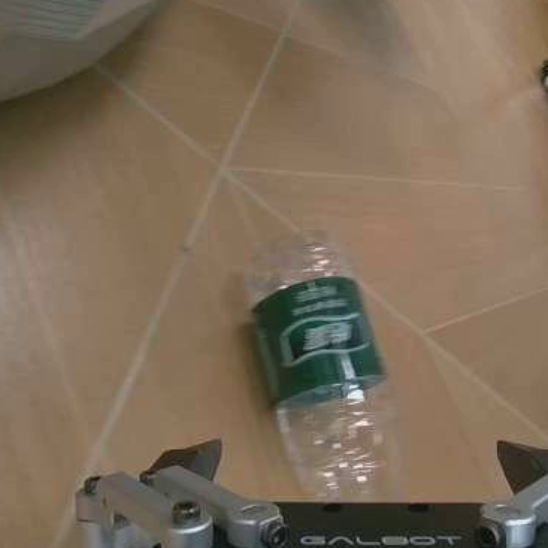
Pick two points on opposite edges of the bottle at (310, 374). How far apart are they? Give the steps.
Real size ≈ 6.1 cm
Endpoints: (267, 385), (380, 357)
Apparent size = sqrt((380 - 267)^2 + (385 - 357)^2) = 116 px
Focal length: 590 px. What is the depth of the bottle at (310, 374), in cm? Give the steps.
Depth = focal length * real size / apparent size = 590 * 6.1 / 116 = 31.0 cm
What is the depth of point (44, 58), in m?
0.224
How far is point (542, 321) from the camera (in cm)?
67.0
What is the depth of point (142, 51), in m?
0.367
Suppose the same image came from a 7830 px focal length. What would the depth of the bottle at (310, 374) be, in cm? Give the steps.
Depth = focal length * real size / apparent size = 7830 * 6.1 / 116 = 411.8 cm
